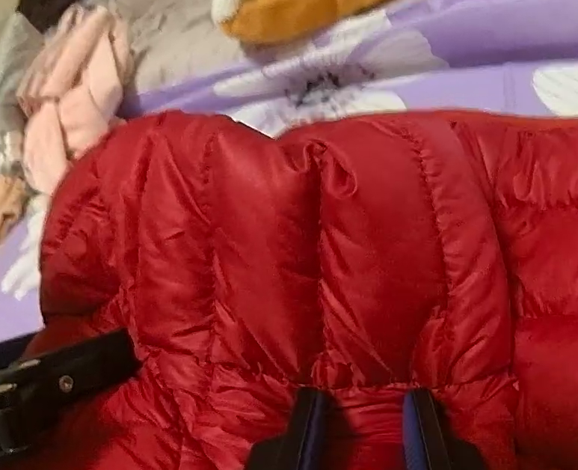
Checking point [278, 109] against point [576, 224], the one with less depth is point [576, 224].
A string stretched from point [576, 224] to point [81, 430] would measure 159 millimeters.
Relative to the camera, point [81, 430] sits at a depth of 129 millimeters.
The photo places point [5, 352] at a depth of 184 millimeters.
